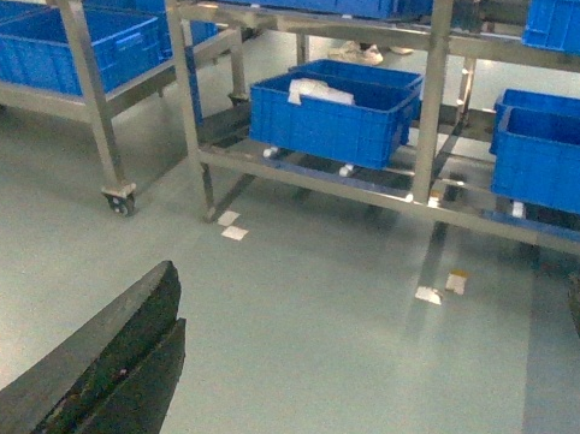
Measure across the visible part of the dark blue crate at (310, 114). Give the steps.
True span ≈ 45.2 cm
Opposite edges: (252, 104), (407, 131)
Span in the image = sqrt((407 - 252)^2 + (131 - 104)^2) = 157 px
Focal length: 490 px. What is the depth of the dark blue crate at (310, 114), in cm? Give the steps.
Depth = focal length * true span / span in the image = 490 * 45.2 / 157 = 141.1 cm
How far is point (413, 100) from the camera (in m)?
1.444
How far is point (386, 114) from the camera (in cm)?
125.5
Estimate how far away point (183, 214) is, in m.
1.573
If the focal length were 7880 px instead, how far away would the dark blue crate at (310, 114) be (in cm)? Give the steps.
Depth = focal length * true span / span in the image = 7880 * 45.2 / 157 = 2268.6 cm
